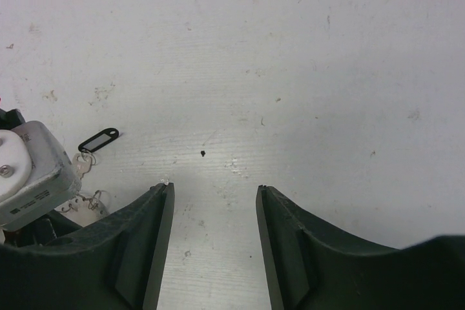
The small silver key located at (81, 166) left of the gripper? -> yes
